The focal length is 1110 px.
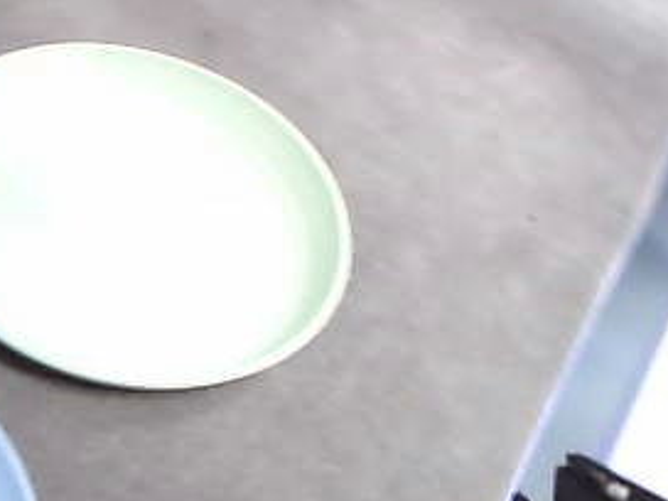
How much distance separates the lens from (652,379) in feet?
1.812

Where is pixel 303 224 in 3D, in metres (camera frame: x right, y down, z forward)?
(-0.015, -0.012, 0.539)

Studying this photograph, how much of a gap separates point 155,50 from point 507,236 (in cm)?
20.7

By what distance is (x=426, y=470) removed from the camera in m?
0.471

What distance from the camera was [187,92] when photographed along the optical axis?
565mm

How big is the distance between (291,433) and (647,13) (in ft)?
1.462

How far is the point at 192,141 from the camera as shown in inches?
21.68

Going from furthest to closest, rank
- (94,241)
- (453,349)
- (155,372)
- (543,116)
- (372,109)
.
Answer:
(543,116)
(372,109)
(453,349)
(94,241)
(155,372)

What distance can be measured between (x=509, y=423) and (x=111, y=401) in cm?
17.7

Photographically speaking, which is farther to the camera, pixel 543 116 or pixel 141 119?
pixel 543 116

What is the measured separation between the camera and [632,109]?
2.275 feet

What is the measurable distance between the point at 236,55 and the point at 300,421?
23.0 centimetres

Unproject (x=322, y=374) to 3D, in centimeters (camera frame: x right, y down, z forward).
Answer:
(-0.5, 5.4, 48.4)

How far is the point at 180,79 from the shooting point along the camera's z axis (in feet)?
1.853

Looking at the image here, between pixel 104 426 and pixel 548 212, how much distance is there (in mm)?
281

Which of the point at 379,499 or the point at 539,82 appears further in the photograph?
the point at 539,82

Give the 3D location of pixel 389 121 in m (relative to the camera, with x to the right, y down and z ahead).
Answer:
(0.029, -0.070, 0.612)

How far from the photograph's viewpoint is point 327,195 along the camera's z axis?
0.546 meters

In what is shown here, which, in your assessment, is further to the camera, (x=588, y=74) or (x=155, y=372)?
(x=588, y=74)

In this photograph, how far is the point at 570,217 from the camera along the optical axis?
608mm

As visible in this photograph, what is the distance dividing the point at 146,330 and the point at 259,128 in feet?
0.474

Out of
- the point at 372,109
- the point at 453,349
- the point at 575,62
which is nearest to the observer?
the point at 453,349

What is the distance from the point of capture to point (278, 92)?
1.963ft
